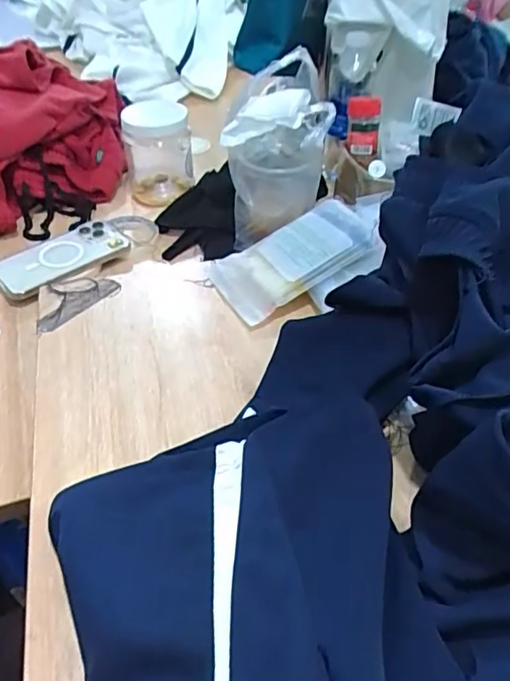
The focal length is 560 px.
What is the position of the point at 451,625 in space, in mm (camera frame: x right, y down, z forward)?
(112, 162, 324)

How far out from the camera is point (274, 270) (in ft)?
1.921

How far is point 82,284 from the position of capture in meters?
0.613

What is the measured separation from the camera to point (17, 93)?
2.440ft

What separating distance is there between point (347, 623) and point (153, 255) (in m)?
0.509

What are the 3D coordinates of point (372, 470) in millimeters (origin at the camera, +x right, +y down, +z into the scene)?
(83, 91, 397)

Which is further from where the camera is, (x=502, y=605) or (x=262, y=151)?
(x=262, y=151)

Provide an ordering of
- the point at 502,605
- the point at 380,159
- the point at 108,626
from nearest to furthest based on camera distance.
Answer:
1. the point at 502,605
2. the point at 108,626
3. the point at 380,159

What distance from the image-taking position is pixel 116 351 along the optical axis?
21.36 inches

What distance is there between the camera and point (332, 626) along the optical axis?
336 millimetres

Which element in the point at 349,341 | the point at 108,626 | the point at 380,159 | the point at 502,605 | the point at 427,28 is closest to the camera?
the point at 502,605

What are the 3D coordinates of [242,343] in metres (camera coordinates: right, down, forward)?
(-0.013, 0.003, 0.556)

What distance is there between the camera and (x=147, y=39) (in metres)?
1.089

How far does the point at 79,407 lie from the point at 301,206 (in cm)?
34.1

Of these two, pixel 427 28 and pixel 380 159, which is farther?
pixel 427 28

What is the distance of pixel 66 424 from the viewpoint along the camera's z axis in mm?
477

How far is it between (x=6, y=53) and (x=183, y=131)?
0.894ft

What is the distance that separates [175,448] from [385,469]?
16.5 centimetres

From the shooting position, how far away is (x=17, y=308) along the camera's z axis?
643mm

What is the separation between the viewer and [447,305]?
0.420 metres

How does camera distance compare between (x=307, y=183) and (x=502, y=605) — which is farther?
(x=307, y=183)

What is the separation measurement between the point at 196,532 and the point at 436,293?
24.8 centimetres

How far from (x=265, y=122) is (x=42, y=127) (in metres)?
0.333
